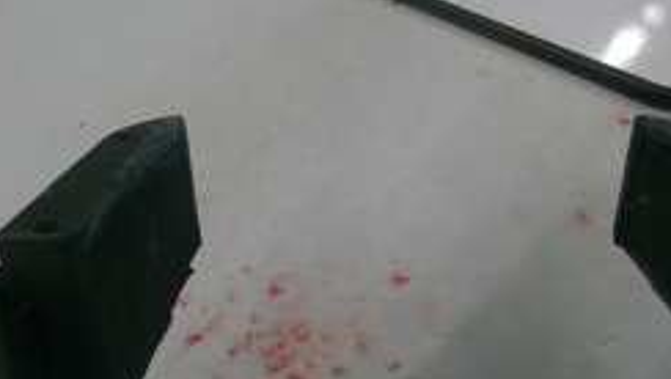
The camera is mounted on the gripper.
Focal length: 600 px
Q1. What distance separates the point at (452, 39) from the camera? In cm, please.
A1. The point at (452, 39) sits about 17.8 centimetres away.

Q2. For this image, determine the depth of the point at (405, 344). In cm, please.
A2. That's 13.6 centimetres.

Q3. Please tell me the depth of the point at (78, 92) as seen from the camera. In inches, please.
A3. Around 8.9 inches.

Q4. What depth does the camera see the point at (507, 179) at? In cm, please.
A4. About 14.8 centimetres from the camera.

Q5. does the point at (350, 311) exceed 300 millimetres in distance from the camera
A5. No

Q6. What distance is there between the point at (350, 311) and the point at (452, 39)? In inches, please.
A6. Roughly 3.5 inches.

